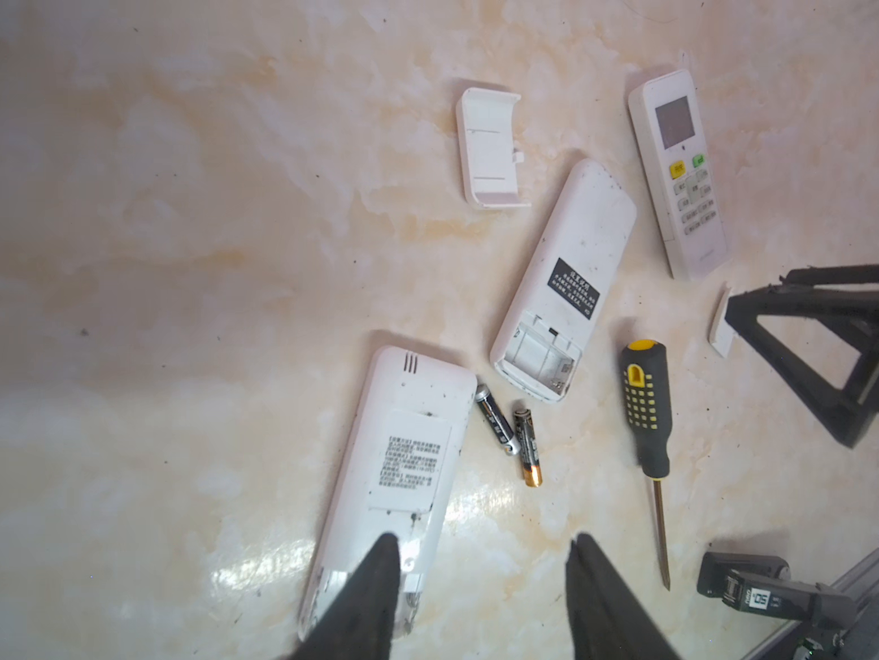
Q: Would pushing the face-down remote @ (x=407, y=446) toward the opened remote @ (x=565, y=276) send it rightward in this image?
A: yes
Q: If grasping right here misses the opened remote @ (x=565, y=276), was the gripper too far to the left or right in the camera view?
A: left
